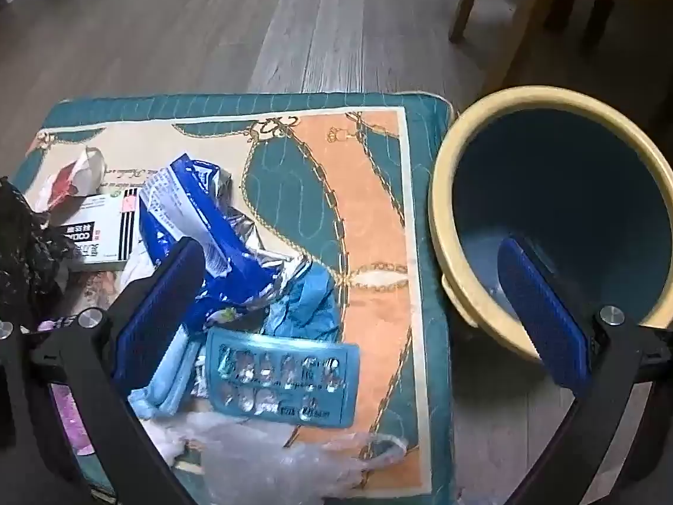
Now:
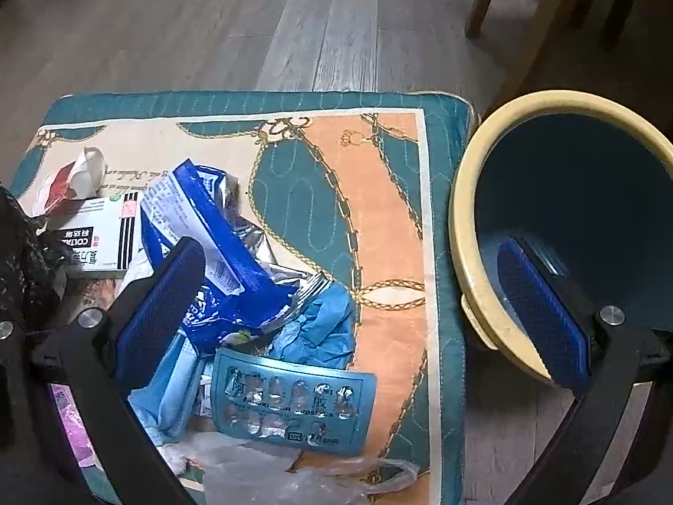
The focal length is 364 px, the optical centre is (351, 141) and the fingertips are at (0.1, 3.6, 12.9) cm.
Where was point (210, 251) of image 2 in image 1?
[203, 236]
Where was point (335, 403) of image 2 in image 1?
[323, 375]
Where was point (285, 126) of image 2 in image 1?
[275, 125]
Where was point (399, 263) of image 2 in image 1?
[383, 247]
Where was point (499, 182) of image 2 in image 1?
[479, 173]
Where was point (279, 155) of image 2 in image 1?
[270, 151]
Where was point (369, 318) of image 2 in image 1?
[356, 299]
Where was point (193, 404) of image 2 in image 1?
[188, 384]
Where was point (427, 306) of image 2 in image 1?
[411, 287]
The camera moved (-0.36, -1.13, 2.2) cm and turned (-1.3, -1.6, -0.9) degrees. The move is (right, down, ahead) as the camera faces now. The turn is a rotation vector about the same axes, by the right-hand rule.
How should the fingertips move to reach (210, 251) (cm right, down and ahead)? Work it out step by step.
Same point in image 1: (203, 236)
Lens distortion: too large to triangulate
Estimated depth ≈ 20.5 cm
Right of the camera ≈ -8.7 cm
Down from the camera ≈ 6.8 cm
From the fingertips = (right, down, depth) - fingertips = (-8.7, 6.8, 20.5) - (0.1, 3.6, 12.9) = (-8.8, 3.2, 7.6) cm
Between the fingers? no
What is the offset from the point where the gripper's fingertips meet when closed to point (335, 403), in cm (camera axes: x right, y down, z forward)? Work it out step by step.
Same point in image 1: (323, 375)
Lens distortion: too large to triangulate
Estimated depth ≈ 16.8 cm
Right of the camera ≈ -0.9 cm
Down from the camera ≈ 14.8 cm
From the fingertips = (right, down, depth) - fingertips = (-0.9, 14.8, 16.8) - (0.1, 3.6, 12.9) = (-1.0, 11.2, 3.9) cm
Between the fingers? no
